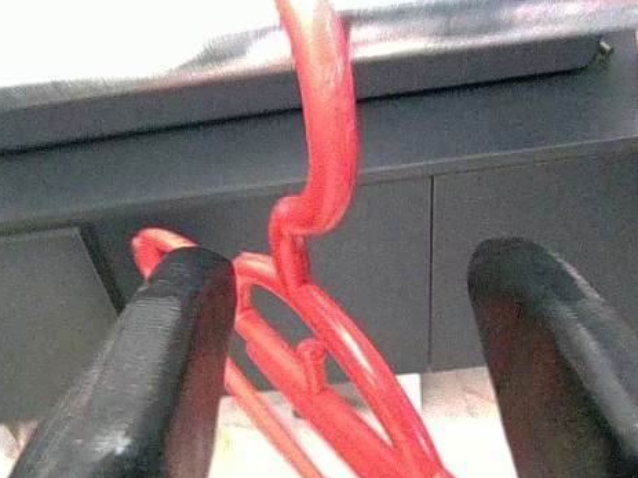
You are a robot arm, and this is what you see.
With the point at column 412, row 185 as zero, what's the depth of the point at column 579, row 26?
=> Something like -19.2 inches.
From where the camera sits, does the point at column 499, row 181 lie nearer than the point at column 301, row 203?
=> no
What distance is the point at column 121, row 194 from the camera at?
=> The camera is 23.0 inches from the point at column 121, row 194.
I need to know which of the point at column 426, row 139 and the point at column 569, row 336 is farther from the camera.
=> The point at column 426, row 139 is further away.
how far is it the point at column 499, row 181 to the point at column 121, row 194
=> roughly 15.5 inches
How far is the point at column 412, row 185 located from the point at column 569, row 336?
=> Best guess: 20.1 inches.
